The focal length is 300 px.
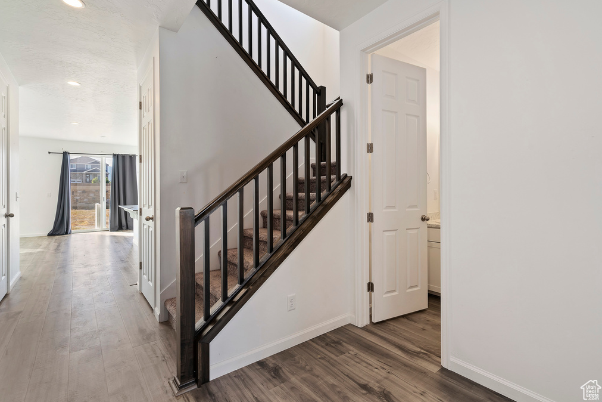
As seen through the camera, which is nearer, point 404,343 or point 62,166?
point 404,343

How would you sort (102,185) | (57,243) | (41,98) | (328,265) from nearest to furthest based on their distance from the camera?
(328,265), (41,98), (57,243), (102,185)

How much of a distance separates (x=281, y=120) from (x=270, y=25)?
1068 millimetres

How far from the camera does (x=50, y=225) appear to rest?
24.7 ft

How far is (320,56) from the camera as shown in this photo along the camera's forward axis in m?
4.50

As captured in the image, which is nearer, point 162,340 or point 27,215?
point 162,340

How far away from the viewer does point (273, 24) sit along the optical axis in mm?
4129

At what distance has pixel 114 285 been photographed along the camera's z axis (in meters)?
3.52

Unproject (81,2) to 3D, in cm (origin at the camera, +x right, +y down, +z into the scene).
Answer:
(-155, -140, 212)

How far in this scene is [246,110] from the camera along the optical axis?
3.07 m

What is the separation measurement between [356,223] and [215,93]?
180 centimetres

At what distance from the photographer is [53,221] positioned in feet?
24.7

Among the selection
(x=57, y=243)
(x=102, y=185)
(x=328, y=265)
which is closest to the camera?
(x=328, y=265)

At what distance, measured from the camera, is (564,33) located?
1.35 m

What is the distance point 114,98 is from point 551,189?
503cm

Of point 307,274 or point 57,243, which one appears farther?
point 57,243

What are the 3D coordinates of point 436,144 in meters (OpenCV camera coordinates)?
(1.69, -0.71, 3.75)

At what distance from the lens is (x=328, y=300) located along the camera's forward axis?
2329 mm

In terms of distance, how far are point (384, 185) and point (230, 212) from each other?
1.49 metres

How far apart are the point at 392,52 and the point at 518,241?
102 inches

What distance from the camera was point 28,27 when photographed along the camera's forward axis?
8.10ft

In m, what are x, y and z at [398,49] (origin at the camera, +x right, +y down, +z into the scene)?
(1.08, -1.67, 3.30)

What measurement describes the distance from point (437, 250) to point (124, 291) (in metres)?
3.37
